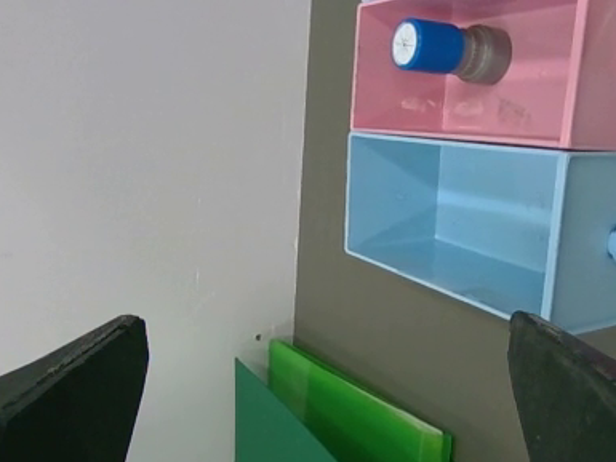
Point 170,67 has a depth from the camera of 0.53 m.
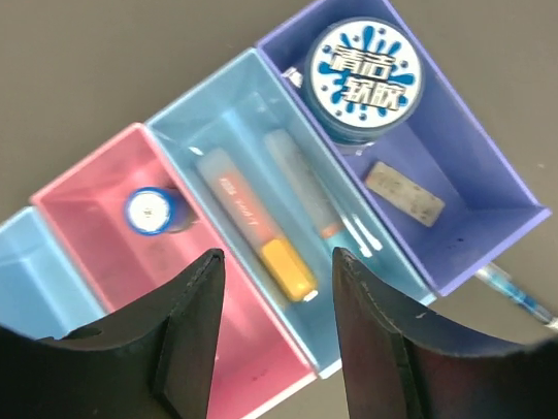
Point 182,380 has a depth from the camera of 0.09 m.
